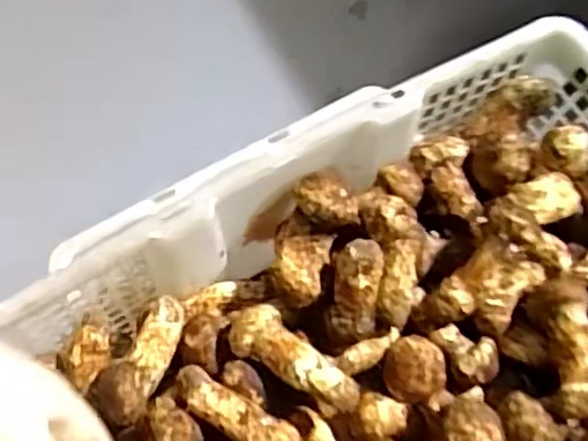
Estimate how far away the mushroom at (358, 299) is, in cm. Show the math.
Endpoints: (361, 238), (348, 345)
Real size ≈ 7.5 cm
Size in pixels = √((361 − 348)² + (345 − 238)²) = 108 px
Focal length ≈ 730 px
Distance from the camera = focal length × real size / size in pixels = 730 × 7.5 / 108 = 50.7 cm
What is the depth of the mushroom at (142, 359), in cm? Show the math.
Endpoints: (175, 298), (108, 422)
Real size ≈ 9.6 cm
Size in pixels = √((175 − 108)² + (422 − 298)²) = 141 px
Distance from the camera = focal length × real size / size in pixels = 730 × 9.6 / 141 = 49.7 cm
